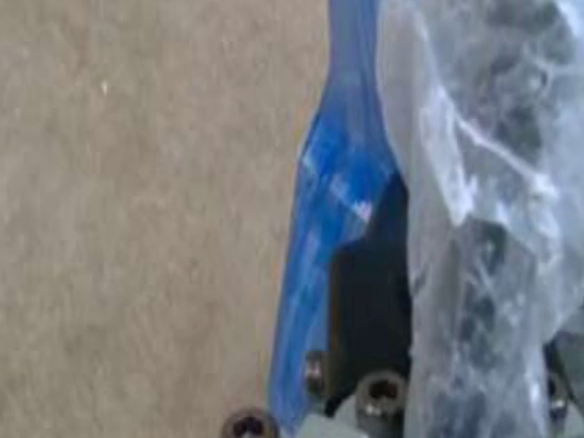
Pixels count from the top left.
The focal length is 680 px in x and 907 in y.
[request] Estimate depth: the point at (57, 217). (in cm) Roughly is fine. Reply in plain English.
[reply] The point at (57, 217) appears at a camera distance of 46 cm.
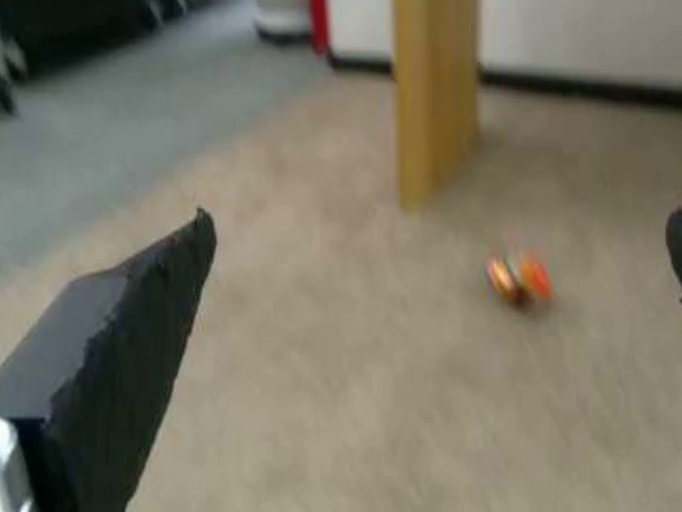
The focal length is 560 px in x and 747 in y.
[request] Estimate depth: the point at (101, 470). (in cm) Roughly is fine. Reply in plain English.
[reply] The point at (101, 470) appears at a camera distance of 8 cm.
